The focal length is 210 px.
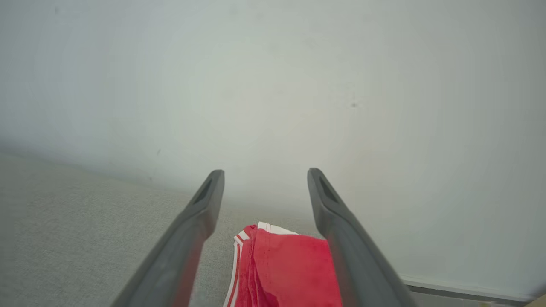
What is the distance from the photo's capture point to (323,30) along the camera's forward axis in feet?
1.124

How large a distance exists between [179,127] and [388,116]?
424mm

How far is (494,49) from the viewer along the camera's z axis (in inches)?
13.02

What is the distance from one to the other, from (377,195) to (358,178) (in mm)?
69

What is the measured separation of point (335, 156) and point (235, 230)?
0.256 metres

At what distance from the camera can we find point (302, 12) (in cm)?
33.2

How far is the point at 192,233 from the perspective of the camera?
0.074 m

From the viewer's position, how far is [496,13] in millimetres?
305

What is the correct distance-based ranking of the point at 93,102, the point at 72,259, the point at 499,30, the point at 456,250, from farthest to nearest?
the point at 456,250 → the point at 93,102 → the point at 499,30 → the point at 72,259

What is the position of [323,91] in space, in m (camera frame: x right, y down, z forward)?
(0.093, -0.146, 0.391)

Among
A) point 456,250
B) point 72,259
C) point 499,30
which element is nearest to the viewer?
point 72,259

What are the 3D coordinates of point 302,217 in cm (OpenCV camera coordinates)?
(7.2, 12.0, 52.9)

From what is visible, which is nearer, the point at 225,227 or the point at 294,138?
the point at 225,227

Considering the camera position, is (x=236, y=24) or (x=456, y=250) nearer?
(x=236, y=24)

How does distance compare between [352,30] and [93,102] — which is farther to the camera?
[93,102]

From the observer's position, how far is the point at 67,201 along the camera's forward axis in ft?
1.018

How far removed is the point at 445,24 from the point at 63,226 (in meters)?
0.642

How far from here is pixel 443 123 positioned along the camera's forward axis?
0.400 metres

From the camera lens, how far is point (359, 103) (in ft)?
1.298

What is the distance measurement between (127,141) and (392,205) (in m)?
0.633

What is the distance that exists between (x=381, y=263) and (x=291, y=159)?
401mm

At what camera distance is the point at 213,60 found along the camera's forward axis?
0.378m

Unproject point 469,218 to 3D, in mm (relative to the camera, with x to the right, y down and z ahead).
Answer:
(477, 119, 496)
